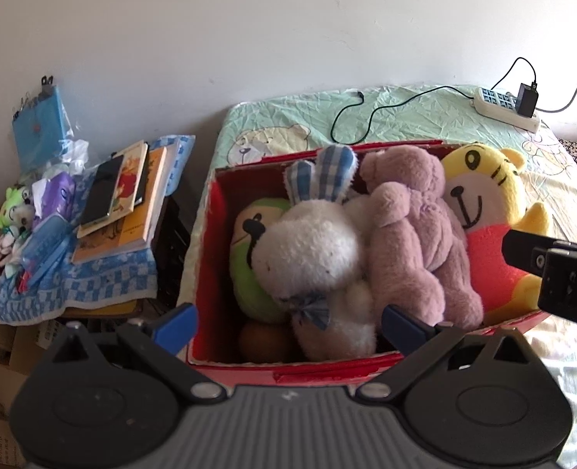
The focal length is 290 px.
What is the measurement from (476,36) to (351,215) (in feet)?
2.18

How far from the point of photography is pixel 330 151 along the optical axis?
8.39 inches

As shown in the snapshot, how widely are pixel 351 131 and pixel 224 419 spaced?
51.9 centimetres

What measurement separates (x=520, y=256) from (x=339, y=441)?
0.385 ft

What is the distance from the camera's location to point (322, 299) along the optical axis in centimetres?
18.3

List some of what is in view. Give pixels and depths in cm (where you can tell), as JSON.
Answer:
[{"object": "white rabbit", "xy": [314, 257], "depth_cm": 16.7}, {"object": "red box", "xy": [321, 371], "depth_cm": 16.3}, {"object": "green toy", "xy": [250, 246]}, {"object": "yellow tiger", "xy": [484, 211], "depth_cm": 19.5}, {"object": "mauve bear", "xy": [414, 226], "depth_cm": 17.8}]

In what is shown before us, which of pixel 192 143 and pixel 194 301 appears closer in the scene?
pixel 194 301

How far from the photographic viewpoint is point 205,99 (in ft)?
2.01

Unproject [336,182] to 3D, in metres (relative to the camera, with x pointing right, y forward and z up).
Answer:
(0.035, 0.207, 0.038)

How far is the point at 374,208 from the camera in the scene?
17.6cm

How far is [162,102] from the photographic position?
0.60 m

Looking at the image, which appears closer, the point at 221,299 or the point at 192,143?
the point at 221,299

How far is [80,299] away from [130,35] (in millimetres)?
550

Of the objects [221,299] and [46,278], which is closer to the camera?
[221,299]

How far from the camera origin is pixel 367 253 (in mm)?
178

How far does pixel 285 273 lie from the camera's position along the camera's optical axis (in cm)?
17.4

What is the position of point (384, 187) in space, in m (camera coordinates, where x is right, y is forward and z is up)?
(0.062, 0.179, 0.031)

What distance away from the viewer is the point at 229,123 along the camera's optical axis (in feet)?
1.90
